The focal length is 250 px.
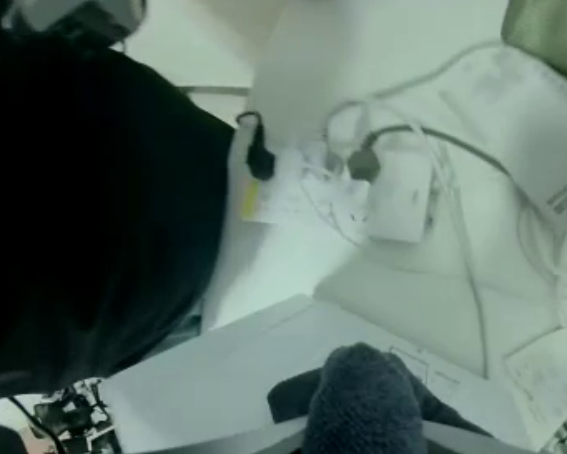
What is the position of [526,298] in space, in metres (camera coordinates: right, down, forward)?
(0.243, 0.060, 0.169)

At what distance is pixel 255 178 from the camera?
0.345 metres

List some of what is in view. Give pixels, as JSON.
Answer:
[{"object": "dark blue-grey knitted cloth", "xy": [366, 449]}]

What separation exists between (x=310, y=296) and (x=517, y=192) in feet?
0.877

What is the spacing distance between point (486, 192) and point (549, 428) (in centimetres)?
31.9

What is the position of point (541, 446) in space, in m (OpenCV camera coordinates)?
(0.321, 0.275, 0.124)

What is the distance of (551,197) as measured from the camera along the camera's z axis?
14.9cm

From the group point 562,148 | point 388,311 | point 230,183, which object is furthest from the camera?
point 230,183

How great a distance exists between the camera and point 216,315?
1.376 feet

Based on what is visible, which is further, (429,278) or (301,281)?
(301,281)

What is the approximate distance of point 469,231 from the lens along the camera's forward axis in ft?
0.682

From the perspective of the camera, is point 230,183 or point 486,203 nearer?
point 486,203

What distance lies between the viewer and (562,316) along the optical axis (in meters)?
0.140

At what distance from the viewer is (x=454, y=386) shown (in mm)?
168

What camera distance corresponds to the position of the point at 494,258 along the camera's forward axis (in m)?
0.192

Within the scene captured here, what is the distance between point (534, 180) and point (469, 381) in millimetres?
221

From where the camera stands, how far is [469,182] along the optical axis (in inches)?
8.09

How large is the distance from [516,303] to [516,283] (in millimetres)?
23
